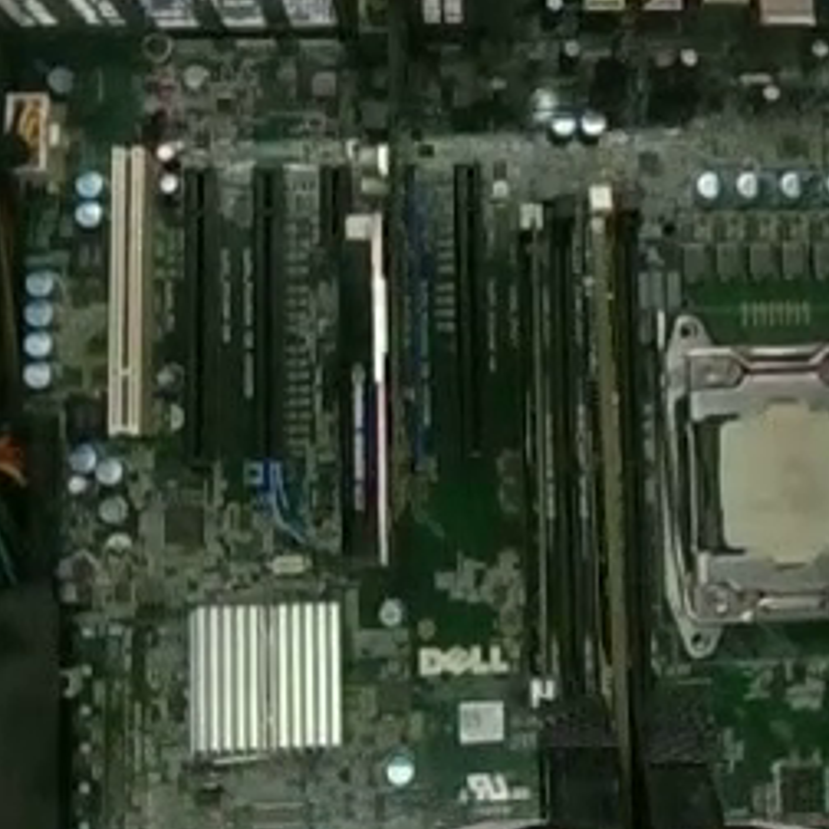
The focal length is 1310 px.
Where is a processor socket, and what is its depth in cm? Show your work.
Position in the image: (784, 518)
Edge pixels: (789, 347), (789, 620)
Apparent size = 620 - 347 = 273 px
Actual size ≈ 8.3 cm
Distance from the camera = focal length × actual size / apparent size = 1310 × 8.3 / 273 = 39.8 cm
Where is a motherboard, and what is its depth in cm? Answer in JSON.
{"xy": [551, 409], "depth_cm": 40.1}
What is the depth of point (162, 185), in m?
0.391
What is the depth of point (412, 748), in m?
0.387
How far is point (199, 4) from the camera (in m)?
0.385
